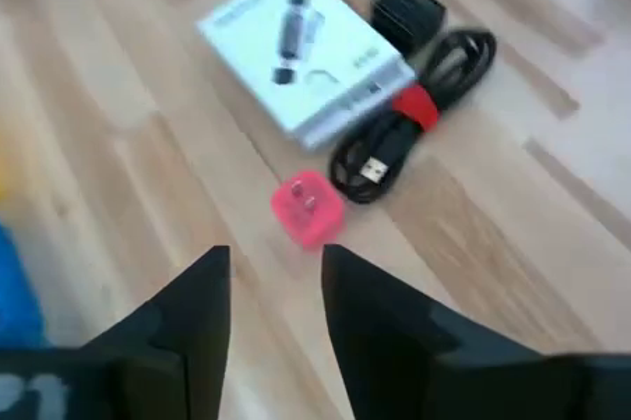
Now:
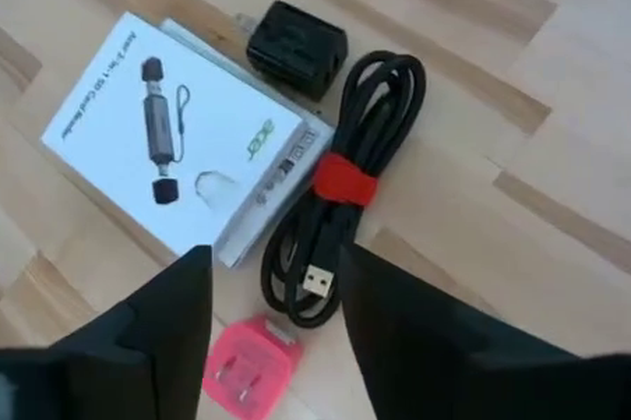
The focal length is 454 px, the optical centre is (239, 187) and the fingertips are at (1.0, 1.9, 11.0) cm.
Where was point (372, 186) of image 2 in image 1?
[434, 117]
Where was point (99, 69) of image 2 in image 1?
out of view
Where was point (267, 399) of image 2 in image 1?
[317, 224]
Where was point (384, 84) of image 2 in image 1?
[464, 52]
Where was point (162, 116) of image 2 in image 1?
[296, 28]
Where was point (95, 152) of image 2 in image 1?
[236, 40]
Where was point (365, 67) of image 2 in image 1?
[453, 37]
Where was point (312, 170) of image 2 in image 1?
[392, 95]
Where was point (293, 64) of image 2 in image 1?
[403, 21]
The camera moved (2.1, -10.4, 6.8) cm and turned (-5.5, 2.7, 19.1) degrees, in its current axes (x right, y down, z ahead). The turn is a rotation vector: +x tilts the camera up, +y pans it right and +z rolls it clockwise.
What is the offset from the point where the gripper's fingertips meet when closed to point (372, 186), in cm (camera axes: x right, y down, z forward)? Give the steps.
Same point in image 1: (434, 117)
Lens distortion: small
Without the rotation = (434, 117) rotated by (5.5, -2.7, -19.1) degrees = (373, 16)
Shift in y = 16 - 186 = -170 px
Pixels from centre = 16 - 187 = -171 px
Depth = (focal length * move down - pixels from centre * move ahead) / shift = (454 * (-10.4) - (-171) * 6.8) / (-170) = (-4721.6 - (-1162.8)) / (-170) = -3558.8 / (-170) = 20.9 cm
Right of the camera = (x - centre x) * depth / focal length = (372 - 239) * 20.9 / 454 = 6.1 cm
Down from the camera = (y - centre y) * depth / focal length = (186 - 187) * 20.9 / 454 = 0.0 cm
Offset = (right, down, depth) - fingertips = (6.1, 0.0, 20.9) - (1.0, 1.9, 11.0) = (5.1, -1.9, 9.9) cm
Between the fingers? no
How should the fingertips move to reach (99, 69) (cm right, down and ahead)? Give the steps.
Same point in image 1: out of view, so can't triangulate
Estimated depth: about 24.1 cm
Right of the camera = (x - centre x) * depth / focal length = (99 - 239) * 24.1 / 454 = -7.4 cm
Down from the camera = (y - centre y) * depth / focal length = (69 - 187) * 24.1 / 454 = -6.3 cm
Offset = (right, down, depth) - fingertips = (-7.4, -6.3, 24.1) - (1.0, 1.9, 11.0) = (-8.4, -8.2, 13.1) cm
Between the fingers? no
